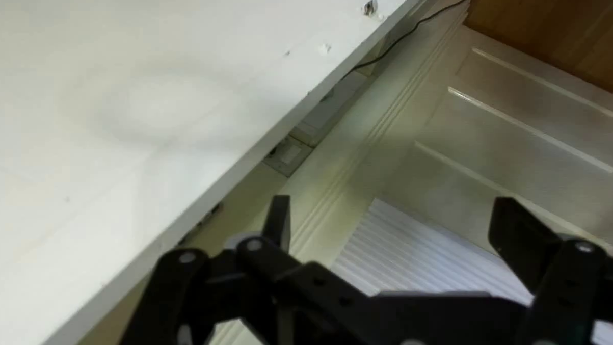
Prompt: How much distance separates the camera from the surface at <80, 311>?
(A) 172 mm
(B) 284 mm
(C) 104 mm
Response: A

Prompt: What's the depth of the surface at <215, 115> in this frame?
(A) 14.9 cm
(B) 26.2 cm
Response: B

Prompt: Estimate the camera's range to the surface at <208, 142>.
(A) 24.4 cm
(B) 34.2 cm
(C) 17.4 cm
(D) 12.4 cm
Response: A

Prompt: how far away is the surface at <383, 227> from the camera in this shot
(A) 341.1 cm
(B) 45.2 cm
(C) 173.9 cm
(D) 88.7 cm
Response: D

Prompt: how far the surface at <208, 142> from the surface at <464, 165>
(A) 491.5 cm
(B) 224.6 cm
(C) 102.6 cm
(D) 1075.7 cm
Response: C

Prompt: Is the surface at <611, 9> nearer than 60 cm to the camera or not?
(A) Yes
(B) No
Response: B

